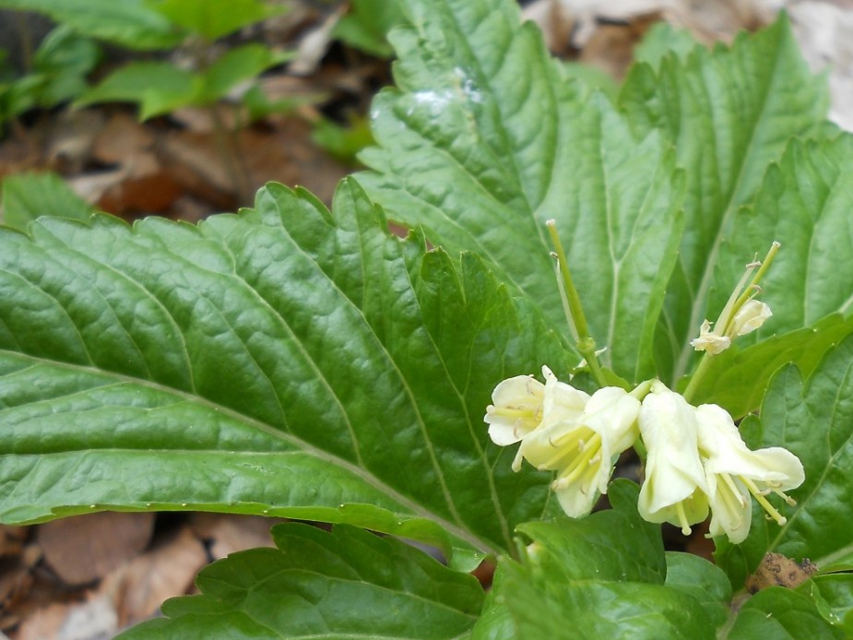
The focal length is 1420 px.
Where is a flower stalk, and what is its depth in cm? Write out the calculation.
Position in the image: (577, 313)
Opposite edges: (547, 220), (603, 386)
Apparent size = sqrt((603 - 547)^2 + (386 - 220)^2) = 175 px
Real size ≈ 2.2 cm
Distance from the camera = focal length * real size / apparent size = 1420 * 2.2 / 175 = 17.9 cm
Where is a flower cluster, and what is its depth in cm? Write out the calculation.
Position in the image: (668, 436)
Opposite edges: (490, 408), (793, 502)
Apparent size = sqrt((793 - 490)^2 + (502 - 408)^2) = 317 px
Real size ≈ 3.7 cm
Distance from the camera = focal length * real size / apparent size = 1420 * 3.7 / 317 = 16.6 cm
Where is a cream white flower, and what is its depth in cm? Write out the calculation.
Position in the image: (670, 461)
Opposite edges: (661, 384), (684, 535)
Apparent size = sqrt((684 - 661)^2 + (535 - 384)^2) = 153 px
Real size ≈ 1.7 cm
Distance from the camera = focal length * real size / apparent size = 1420 * 1.7 / 153 = 15.8 cm
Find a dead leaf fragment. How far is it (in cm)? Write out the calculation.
Position in the image: (93, 543)
Opposite edges: (42, 555), (151, 529)
Apparent size = sqrt((151 - 42)^2 + (555 - 529)^2) = 112 px
Real size ≈ 2.0 cm
Distance from the camera = focal length * real size / apparent size = 1420 * 2.0 / 112 = 25.4 cm
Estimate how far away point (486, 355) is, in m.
0.18
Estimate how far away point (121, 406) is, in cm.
17.5
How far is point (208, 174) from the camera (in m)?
0.34
